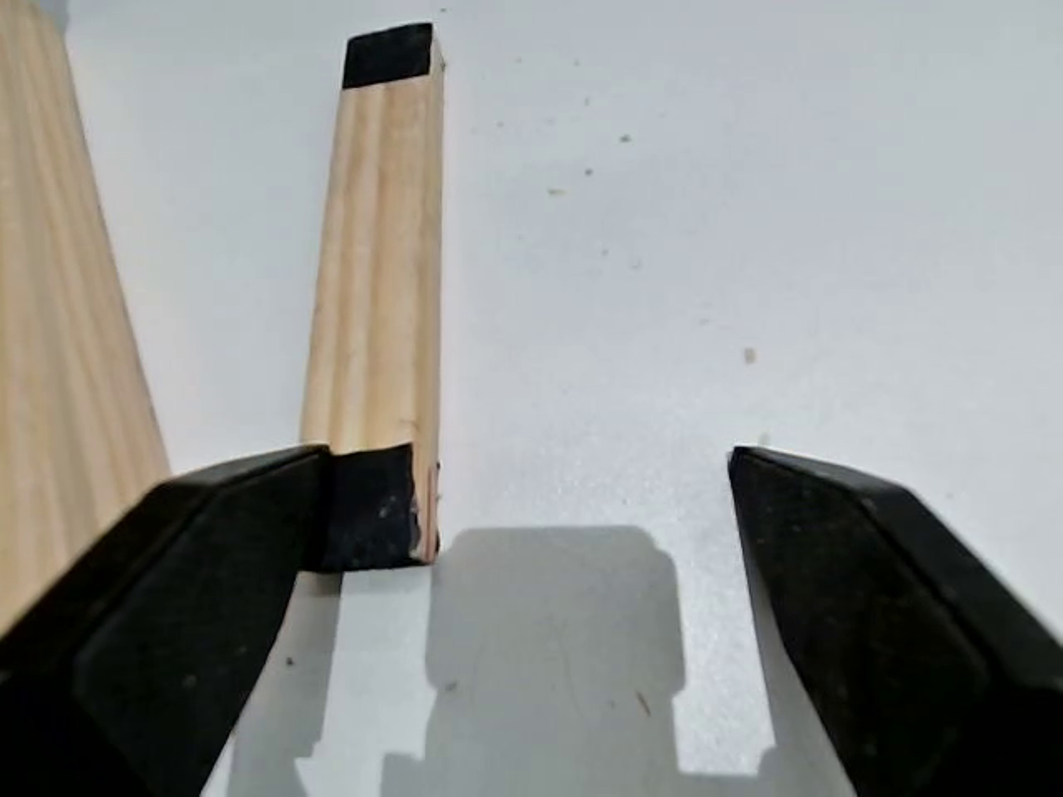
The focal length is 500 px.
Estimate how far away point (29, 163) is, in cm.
12.2
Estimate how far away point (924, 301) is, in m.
0.101
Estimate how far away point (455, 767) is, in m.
0.084
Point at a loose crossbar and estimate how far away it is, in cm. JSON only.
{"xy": [377, 266], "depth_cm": 10.9}
